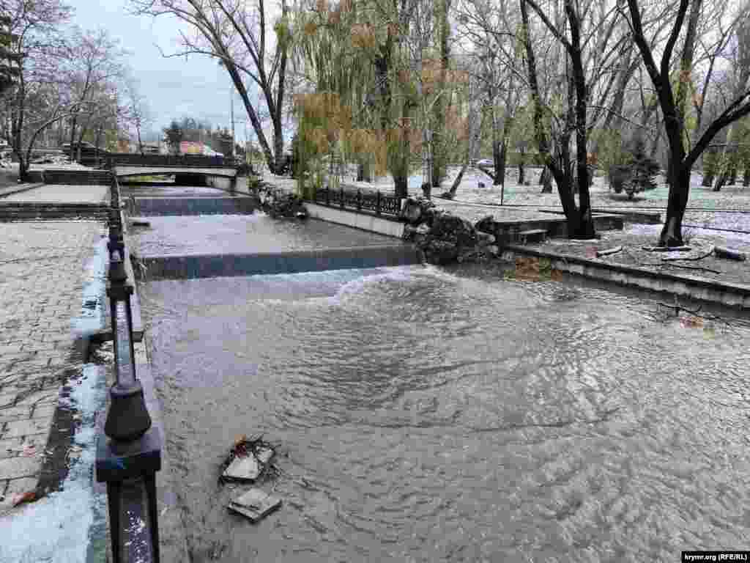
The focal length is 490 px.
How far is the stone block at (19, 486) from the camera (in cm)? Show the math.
Edges: (1, 490), (36, 484)
Actual size ≈ 24.0 cm
Size in pixels = √((36 - 1)² + (490 - 484)²) = 36 px
Depth = focal length × actual size / size in pixels = 490 × 24.0 / 36 = 326.7 cm
